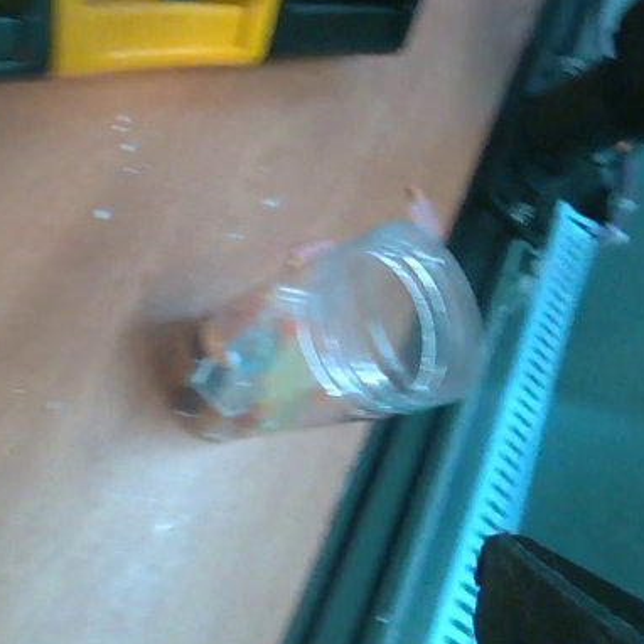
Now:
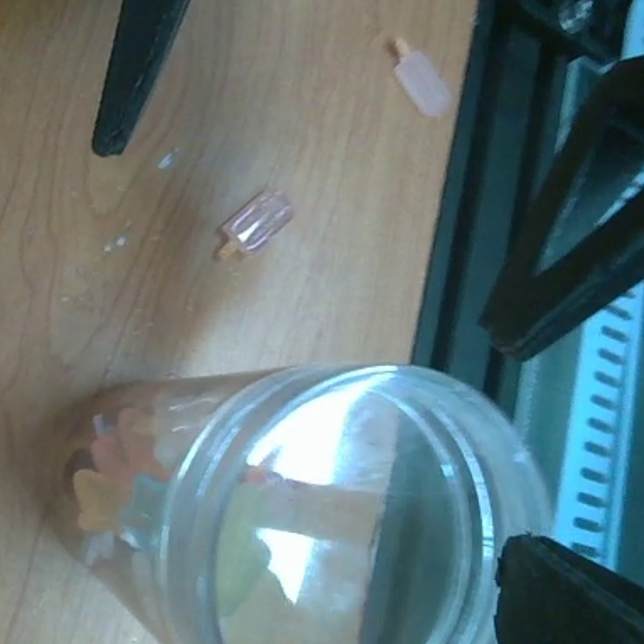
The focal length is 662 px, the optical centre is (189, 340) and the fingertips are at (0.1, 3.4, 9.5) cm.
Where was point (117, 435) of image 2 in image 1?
[230, 307]
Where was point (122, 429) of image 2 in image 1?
[234, 304]
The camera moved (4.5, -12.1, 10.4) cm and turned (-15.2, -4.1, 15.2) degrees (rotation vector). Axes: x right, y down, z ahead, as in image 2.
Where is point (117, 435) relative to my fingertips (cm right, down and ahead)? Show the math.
Match in image 1: (230, 307)
Lens distortion: small
With the camera's turn undone = (230, 307) rotated by (15.2, 4.1, -15.2) degrees = (246, 108)
Disparity in y = 108 - 435 = -327 px
Pixels from centre = 108 - 340 = -232 px
Depth = (focal length * move down - pixels from centre * move ahead) / disparity = (662 * (-12.1) - (-232) * 10.4) / (-327) = (-8010.2 - (-2412.8)) / (-327) = -5597.4 / (-327) = 17.1 cm
Right of the camera = (x - centre x) * depth / focal length = (117 - 189) * 17.1 / 662 = -1.9 cm
Down from the camera = (y - centre y) * depth / focal length = (435 - 340) * 17.1 / 662 = 2.5 cm
Offset = (right, down, depth) - fingertips = (-1.9, 2.5, 17.1) - (0.1, 3.4, 9.5) = (-2.0, -0.9, 7.6) cm
Between the fingers? no
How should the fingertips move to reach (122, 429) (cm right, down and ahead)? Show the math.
Match in image 1: (234, 304)
Lens distortion: small
With the camera's turn undone = (234, 304) rotated by (15.2, 4.1, -15.2) degrees = (249, 104)
Disparity in y = 104 - 429 = -325 px
Pixels from centre = 104 - 340 = -236 px
Depth = (focal length * move down - pixels from centre * move ahead) / disparity = (662 * (-12.1) - (-236) * 10.4) / (-325) = (-8010.2 - (-2454.4)) / (-325) = -5555.8 / (-325) = 17.1 cm
Right of the camera = (x - centre x) * depth / focal length = (122 - 189) * 17.1 / 662 = -1.7 cm
Down from the camera = (y - centre y) * depth / focal length = (429 - 340) * 17.1 / 662 = 2.3 cm
Offset = (right, down, depth) - fingertips = (-1.7, 2.3, 17.1) - (0.1, 3.4, 9.5) = (-1.8, -1.1, 7.6) cm
Between the fingers? no
